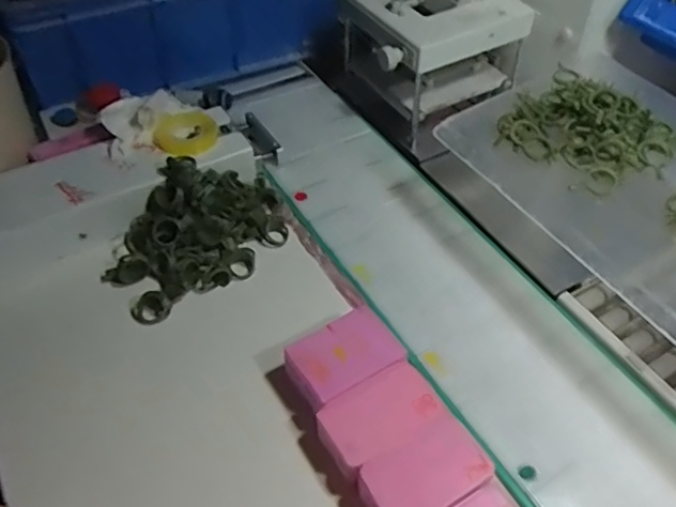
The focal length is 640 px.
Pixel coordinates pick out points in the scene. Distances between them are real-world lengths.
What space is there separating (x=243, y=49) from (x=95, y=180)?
0.912ft

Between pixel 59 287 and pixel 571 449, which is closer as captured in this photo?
pixel 571 449

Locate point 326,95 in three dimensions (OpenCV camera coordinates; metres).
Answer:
(-0.011, -0.159, 0.639)

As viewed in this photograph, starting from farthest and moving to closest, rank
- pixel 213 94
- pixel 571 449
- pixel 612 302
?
1. pixel 213 94
2. pixel 612 302
3. pixel 571 449

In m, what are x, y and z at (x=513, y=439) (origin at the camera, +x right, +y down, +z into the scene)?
(0.110, 0.116, 0.395)

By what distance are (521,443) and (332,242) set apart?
20.9 cm

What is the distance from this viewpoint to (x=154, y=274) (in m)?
0.483

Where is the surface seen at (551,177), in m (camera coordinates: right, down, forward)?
(0.153, -0.055, 0.452)

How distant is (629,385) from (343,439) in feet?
0.659

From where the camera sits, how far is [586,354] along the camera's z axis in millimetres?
437

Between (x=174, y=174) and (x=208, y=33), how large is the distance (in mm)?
227

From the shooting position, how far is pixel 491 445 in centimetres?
39.3

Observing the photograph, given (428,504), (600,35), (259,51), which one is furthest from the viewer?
(259,51)

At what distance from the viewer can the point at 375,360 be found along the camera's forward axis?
408 millimetres

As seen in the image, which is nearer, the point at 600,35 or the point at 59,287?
the point at 59,287

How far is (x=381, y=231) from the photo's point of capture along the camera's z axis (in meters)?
0.512

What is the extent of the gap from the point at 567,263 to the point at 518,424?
172 millimetres

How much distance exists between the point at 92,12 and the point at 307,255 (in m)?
0.280

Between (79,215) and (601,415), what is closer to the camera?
(601,415)

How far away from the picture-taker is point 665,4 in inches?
19.50

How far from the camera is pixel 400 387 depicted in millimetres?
397

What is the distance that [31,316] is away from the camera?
47.3 centimetres

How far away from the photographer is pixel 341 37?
0.661 meters
